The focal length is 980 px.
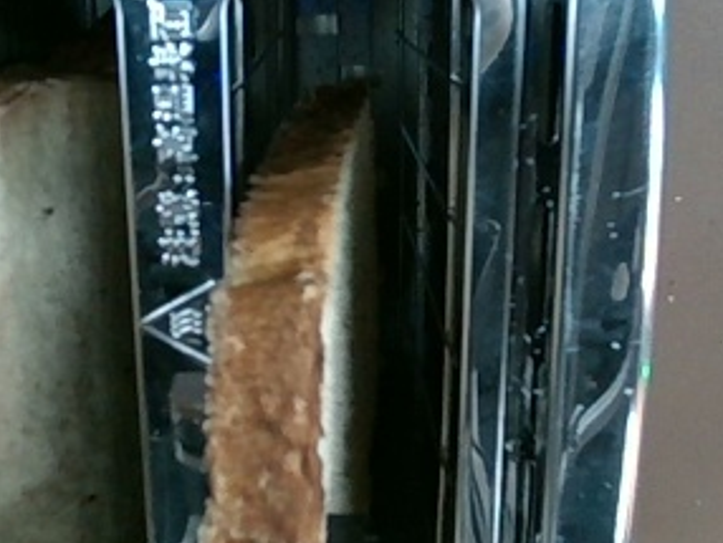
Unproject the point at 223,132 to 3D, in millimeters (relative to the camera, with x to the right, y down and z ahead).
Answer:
(-20, -21, 142)

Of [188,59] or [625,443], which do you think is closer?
[188,59]

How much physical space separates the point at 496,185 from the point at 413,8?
0.031m

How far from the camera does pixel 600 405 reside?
0.160m

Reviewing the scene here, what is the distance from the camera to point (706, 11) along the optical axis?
1.048 ft

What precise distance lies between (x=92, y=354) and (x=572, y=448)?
8.4 centimetres

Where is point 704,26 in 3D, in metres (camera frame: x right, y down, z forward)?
(0.114, -0.081, 0.321)

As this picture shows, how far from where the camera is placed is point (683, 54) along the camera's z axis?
324 mm

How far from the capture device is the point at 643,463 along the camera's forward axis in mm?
374

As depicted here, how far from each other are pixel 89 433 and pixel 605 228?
96 millimetres

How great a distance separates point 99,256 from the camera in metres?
0.177

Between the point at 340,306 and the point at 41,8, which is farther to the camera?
the point at 41,8

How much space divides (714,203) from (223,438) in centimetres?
26.2

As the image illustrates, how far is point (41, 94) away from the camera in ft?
0.503

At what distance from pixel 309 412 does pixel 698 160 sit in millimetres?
250

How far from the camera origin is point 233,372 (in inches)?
4.91

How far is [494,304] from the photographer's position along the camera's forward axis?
15.3cm

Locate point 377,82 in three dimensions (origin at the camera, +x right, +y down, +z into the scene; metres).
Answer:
(0.003, -0.033, 0.166)

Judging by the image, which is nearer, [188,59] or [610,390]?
[188,59]

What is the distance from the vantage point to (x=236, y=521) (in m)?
0.124

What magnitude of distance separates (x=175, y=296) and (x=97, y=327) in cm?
3.2
